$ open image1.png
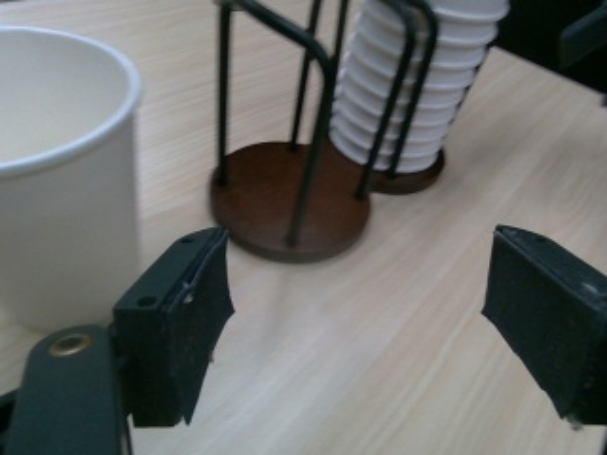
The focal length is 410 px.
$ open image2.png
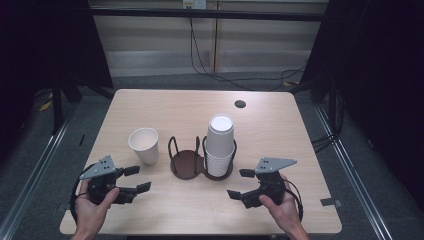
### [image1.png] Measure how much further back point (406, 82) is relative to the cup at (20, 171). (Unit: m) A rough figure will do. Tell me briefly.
About 0.13 m further away.

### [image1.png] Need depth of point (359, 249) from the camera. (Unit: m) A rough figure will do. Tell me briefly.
Somewhere near 0.26 m.

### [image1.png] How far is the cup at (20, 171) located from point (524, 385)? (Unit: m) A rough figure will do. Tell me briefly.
About 0.24 m, straight-line.

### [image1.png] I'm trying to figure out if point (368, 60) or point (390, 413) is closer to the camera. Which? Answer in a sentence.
Point (390, 413) is closest.

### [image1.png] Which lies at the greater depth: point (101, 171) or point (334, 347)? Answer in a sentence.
Point (334, 347) is further.

